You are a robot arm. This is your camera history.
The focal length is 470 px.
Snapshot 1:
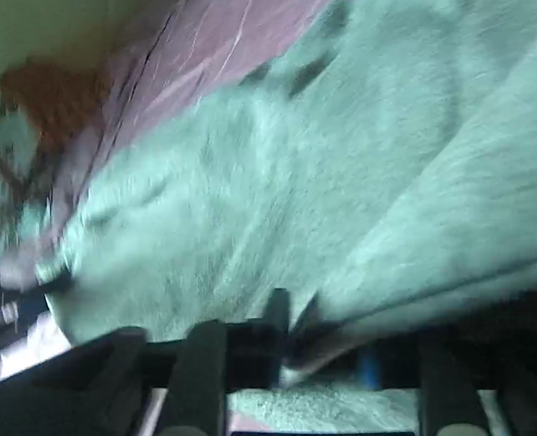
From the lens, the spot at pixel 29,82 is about 99.3 centimetres away.
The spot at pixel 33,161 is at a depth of 93.4 centimetres.
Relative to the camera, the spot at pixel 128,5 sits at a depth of 137.1 centimetres.
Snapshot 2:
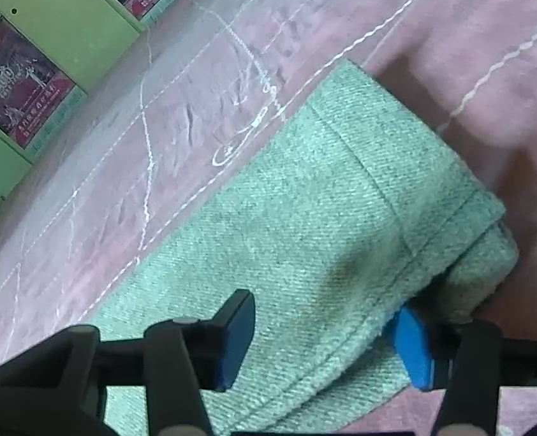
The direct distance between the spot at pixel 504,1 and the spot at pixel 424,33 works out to 5.6 centimetres.
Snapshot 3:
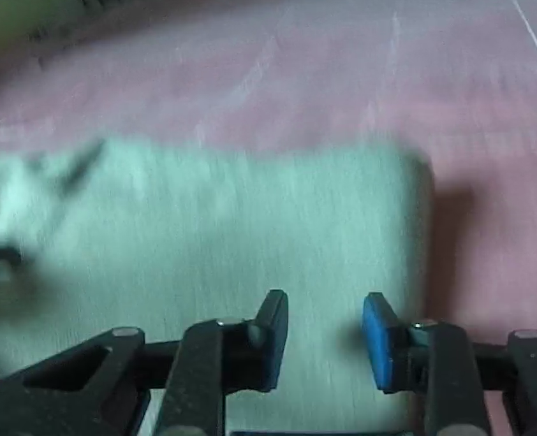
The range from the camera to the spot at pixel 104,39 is 104.9 centimetres.
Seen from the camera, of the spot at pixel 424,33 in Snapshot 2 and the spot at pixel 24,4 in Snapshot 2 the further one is the spot at pixel 24,4 in Snapshot 2.
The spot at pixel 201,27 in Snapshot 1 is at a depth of 79.8 centimetres.
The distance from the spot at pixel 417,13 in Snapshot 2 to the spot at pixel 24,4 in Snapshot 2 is 202.1 centimetres.
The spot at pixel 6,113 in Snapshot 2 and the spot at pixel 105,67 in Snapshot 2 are 52.7 centimetres apart.
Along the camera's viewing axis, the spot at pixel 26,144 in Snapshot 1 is 93.2 centimetres out.
